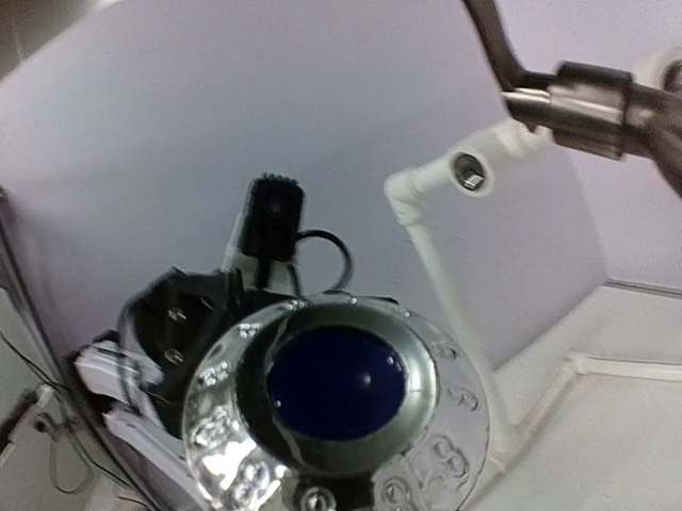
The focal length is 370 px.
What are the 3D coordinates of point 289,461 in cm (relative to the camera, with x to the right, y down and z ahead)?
(-0.9, 4.3, 6.8)

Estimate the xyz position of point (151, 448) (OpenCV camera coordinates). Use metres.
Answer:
(-0.217, 0.231, 0.362)

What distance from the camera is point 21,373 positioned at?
557 mm

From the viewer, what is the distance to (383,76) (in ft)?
1.87

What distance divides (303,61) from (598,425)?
70.1 cm

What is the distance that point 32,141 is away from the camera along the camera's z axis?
0.49 m

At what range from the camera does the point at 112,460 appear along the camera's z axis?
0.55 metres

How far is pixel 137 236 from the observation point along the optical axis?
0.54 m

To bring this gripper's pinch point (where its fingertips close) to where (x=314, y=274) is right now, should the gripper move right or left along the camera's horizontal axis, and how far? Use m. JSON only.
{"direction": "left", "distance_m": 0.031}

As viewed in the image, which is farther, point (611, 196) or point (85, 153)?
point (611, 196)

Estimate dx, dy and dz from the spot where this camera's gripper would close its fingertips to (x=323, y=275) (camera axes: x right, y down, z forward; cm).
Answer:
(-1.8, -2.1, 48.5)

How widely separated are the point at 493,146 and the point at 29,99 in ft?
2.49

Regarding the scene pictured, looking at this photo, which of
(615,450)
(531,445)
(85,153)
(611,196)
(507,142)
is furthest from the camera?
(611,196)

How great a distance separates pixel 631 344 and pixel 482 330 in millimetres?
275

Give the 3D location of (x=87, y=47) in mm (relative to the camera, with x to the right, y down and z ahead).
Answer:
(-449, -383, 492)

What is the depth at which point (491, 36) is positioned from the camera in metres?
0.10

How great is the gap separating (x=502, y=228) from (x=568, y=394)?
313 millimetres

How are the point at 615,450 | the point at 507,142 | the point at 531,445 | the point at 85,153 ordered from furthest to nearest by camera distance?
the point at 85,153
the point at 531,445
the point at 615,450
the point at 507,142

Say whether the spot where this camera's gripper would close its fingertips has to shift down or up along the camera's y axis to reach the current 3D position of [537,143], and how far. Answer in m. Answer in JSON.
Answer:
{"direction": "up", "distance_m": 0.121}

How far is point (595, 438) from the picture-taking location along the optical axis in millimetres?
342

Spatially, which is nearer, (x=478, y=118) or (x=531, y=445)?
(x=531, y=445)

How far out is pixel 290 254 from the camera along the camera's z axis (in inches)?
9.43

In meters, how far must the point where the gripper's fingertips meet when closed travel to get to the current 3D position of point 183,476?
0.37

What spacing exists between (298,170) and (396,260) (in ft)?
0.70

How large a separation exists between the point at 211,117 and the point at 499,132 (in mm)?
467

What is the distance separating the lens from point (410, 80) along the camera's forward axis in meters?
0.58

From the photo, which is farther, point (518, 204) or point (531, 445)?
point (518, 204)
